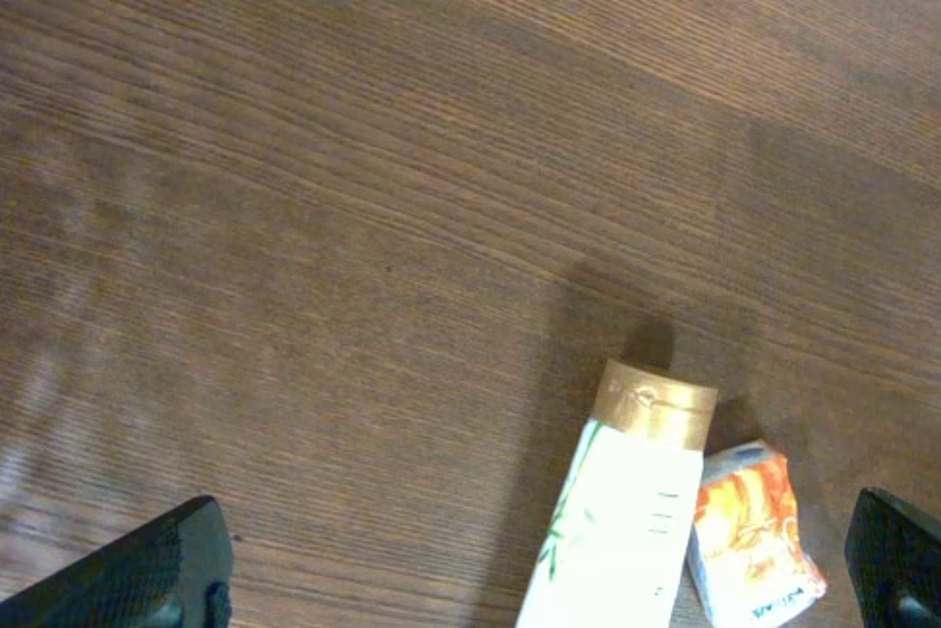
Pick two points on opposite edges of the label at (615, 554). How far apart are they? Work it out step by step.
True size ≈ 5.4 cm
Edge pixels: (547, 534), (678, 574)
Apparent size = sqrt((678 - 547)^2 + (574 - 534)^2) = 137 px
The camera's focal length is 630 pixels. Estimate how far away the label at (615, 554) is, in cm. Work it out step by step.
Depth = focal length * true size / apparent size = 630 * 5.4 / 137 = 24.8 cm
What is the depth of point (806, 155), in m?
0.298
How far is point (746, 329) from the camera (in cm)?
29.6
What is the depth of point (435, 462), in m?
0.273
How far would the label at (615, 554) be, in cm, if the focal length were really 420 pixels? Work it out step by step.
Depth = focal length * true size / apparent size = 420 * 5.4 / 137 = 16.6 cm
